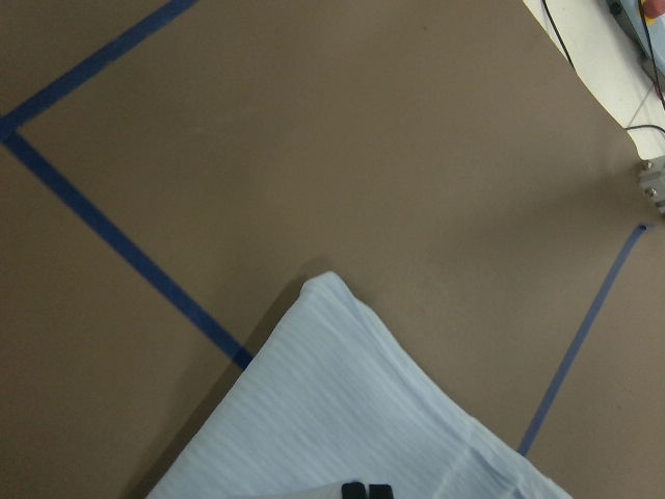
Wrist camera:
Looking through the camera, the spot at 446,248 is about 372 mm away.
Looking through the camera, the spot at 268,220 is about 315 mm away.
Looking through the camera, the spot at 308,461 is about 299 mm away.
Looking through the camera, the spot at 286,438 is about 295 mm away.
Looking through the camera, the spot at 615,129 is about 479 mm away.
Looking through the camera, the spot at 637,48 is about 685 mm away.
